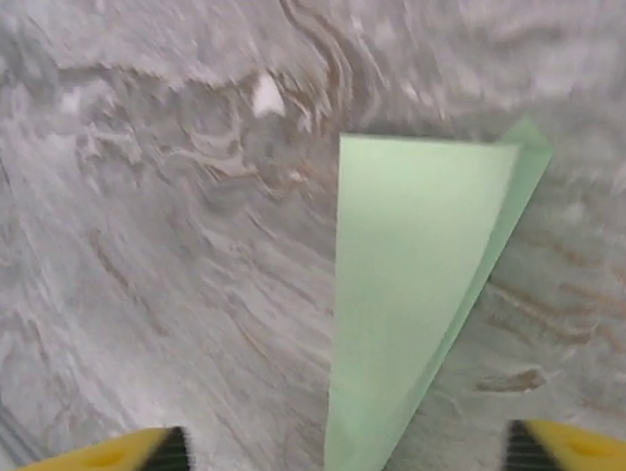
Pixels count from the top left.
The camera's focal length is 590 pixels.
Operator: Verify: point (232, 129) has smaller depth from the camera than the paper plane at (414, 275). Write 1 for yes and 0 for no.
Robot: 0
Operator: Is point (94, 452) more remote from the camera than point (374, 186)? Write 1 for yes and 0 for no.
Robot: 0
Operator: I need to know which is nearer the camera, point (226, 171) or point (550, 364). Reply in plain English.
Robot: Point (550, 364) is in front.
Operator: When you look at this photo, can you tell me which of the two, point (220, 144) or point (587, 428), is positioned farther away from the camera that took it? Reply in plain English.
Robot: Point (220, 144) sits farther back.
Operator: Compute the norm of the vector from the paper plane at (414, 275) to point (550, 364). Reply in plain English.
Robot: I get 2in.
